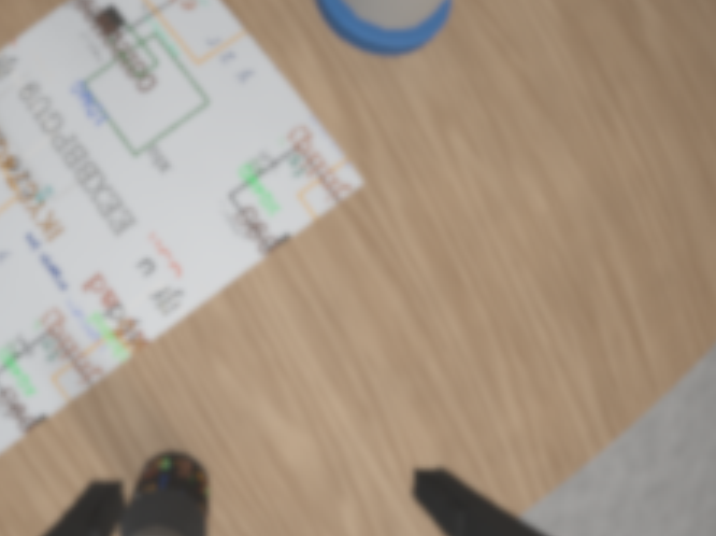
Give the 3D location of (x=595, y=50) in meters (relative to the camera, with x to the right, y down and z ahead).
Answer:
(0.187, -0.162, 0.394)

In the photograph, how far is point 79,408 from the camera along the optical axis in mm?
305

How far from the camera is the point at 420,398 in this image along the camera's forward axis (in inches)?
13.98

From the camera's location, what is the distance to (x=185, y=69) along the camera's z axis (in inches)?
12.71

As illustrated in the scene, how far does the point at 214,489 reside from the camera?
0.324 m

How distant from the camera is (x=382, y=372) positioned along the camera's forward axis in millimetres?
349

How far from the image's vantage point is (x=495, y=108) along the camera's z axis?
1.217ft

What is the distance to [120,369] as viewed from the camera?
1.023 ft

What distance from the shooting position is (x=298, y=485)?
13.24 inches
